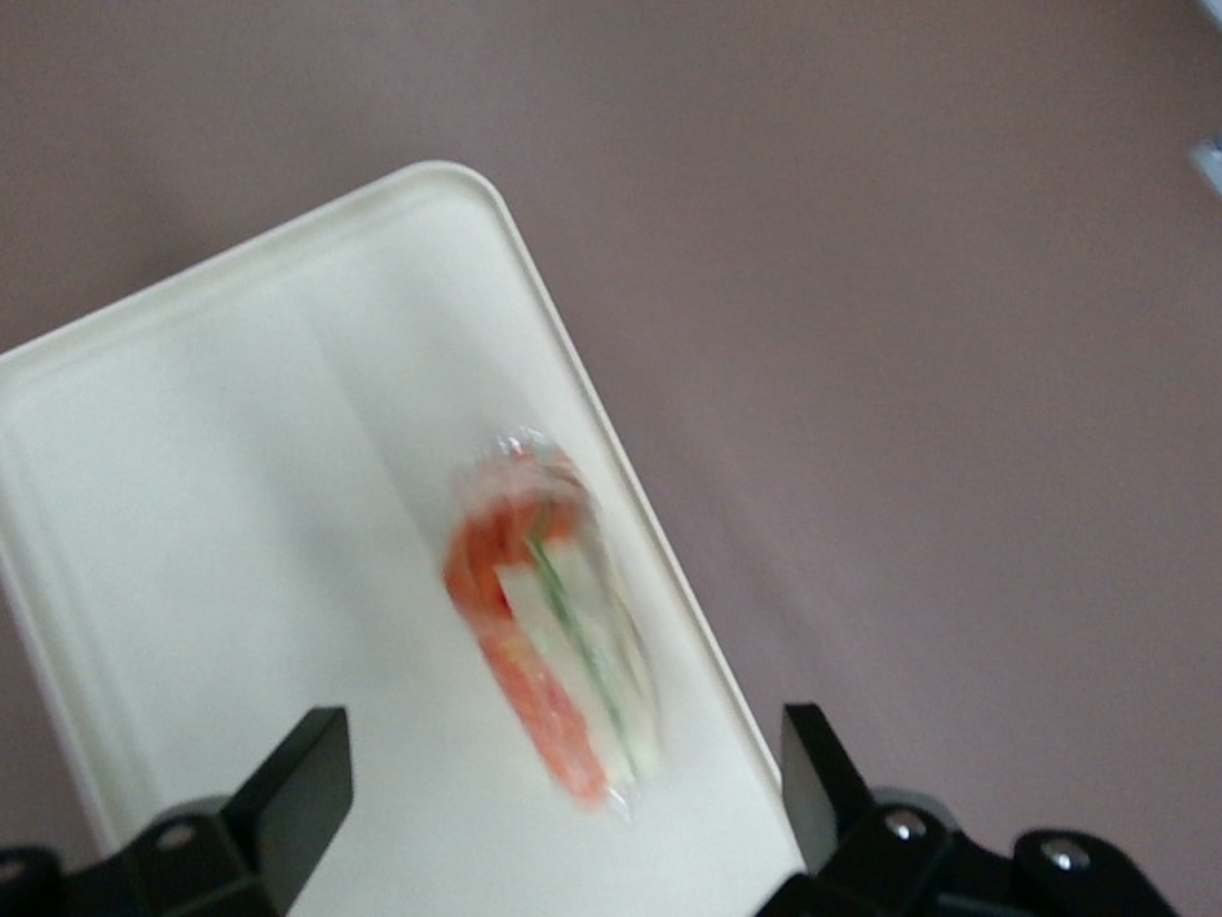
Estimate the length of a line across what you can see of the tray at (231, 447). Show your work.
Physical span ≈ 26.6 cm
Edges: (77, 773), (649, 507)
Span in the image = √((649 - 77)² + (773 - 507)²) = 631 px
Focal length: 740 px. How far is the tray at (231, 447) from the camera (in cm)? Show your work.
Depth = focal length · physical span / span in the image = 740 · 26.6 / 631 = 31.2 cm
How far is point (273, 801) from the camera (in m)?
0.11
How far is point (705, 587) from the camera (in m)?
0.33
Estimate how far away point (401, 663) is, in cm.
31.7
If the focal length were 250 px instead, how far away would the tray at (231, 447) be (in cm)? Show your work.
Depth = focal length · physical span / span in the image = 250 · 26.6 / 631 = 10.5 cm
